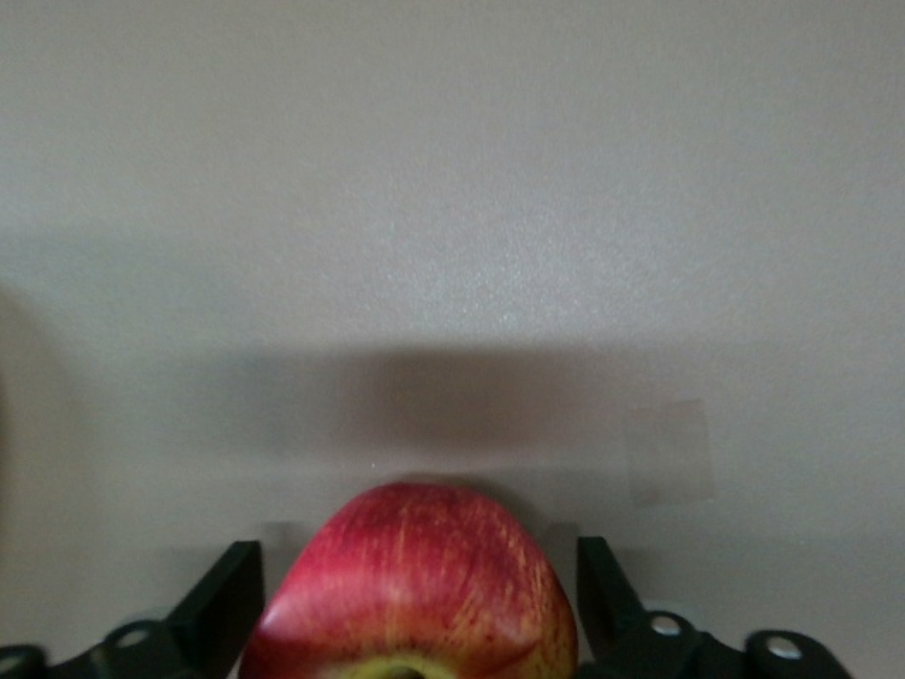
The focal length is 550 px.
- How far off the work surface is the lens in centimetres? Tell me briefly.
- The lens's height over the work surface is 15.5 cm.
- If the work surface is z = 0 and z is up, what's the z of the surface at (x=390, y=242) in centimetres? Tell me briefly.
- The surface at (x=390, y=242) is 0.0 cm above the work surface.
